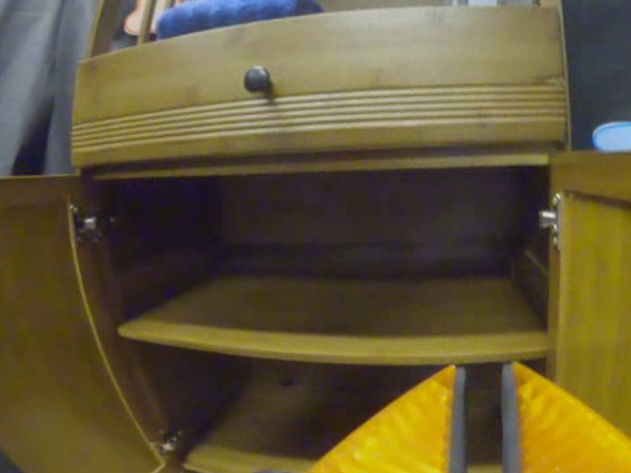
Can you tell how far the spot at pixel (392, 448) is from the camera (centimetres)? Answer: 9.7 centimetres, roughly.
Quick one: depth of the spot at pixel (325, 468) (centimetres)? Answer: It's about 9.1 centimetres away.
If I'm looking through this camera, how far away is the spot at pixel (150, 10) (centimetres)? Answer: Roughly 57.1 centimetres from the viewpoint.
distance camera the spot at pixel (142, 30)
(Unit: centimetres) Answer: Roughly 58.1 centimetres.
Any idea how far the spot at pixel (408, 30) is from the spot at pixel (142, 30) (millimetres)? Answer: Best guess: 473 millimetres.
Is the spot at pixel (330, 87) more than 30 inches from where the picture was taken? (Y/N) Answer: N
